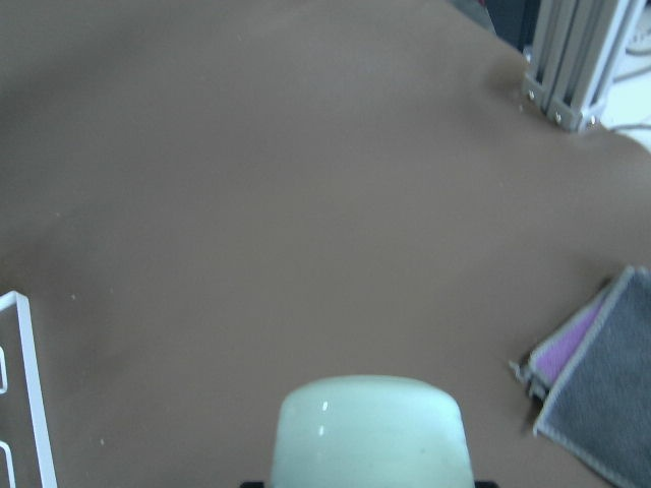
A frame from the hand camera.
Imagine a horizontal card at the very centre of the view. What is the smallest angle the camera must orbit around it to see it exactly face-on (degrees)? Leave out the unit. 30
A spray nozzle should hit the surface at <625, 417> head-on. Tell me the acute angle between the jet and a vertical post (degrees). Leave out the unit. 2
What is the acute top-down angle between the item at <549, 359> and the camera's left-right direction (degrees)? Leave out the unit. 49
